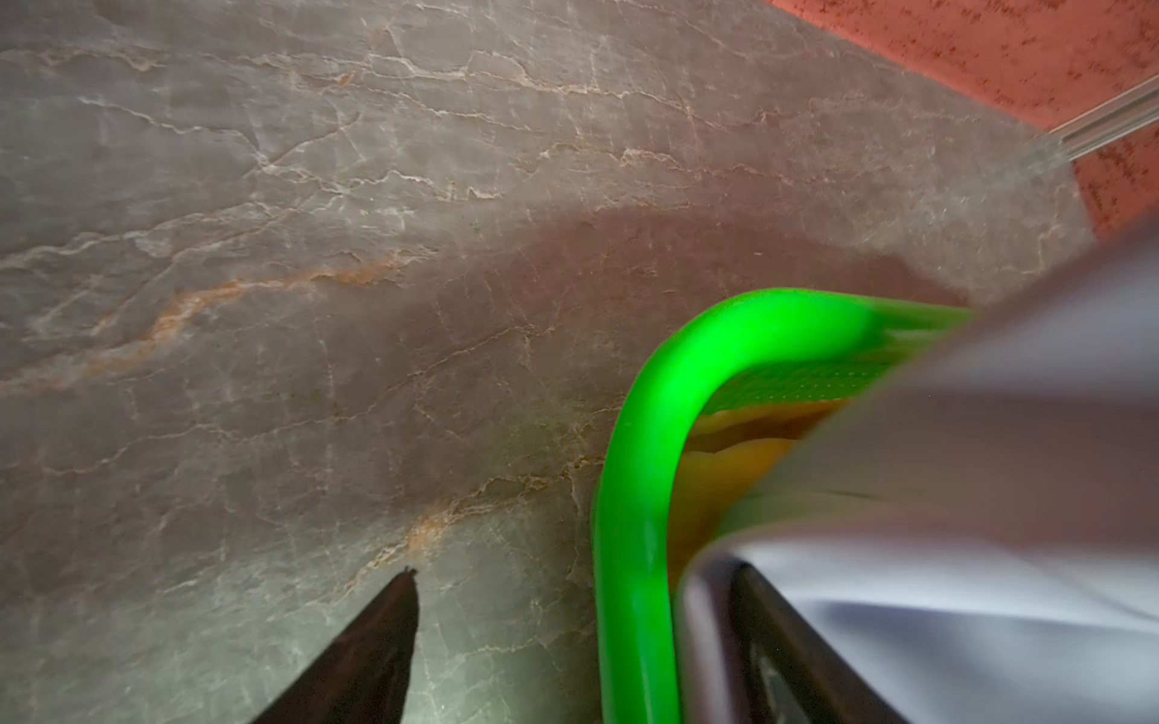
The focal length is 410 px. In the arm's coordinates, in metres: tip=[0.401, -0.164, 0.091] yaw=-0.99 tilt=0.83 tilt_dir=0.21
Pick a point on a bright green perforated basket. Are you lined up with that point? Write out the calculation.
Bright green perforated basket: pixel (782, 345)
Where the gripper would land if it went straight down: (576, 589)
Error right in the image ≈ 0.054 m
Error up in the image ≈ 0.057 m
Image right, in the arm's axes = (cos(yaw), sin(yaw)) = (cos(-0.99), sin(-0.99)) = (0.549, -0.836)
Image up, in the arm's axes = (-sin(yaw), cos(yaw)) = (0.836, 0.549)
Move = error right · image right + error up · image up = 0.054 · (0.549, -0.836) + 0.057 · (0.836, 0.549) = (0.077, -0.014) m
Goal = tip + move = (0.401, -0.164) + (0.077, -0.014) = (0.478, -0.178) m
Length of the move = √(0.077² + (-0.014)²) = 0.078 m
Lined up (within 0.02 m)? 0.078 ≥ 0.02, so no
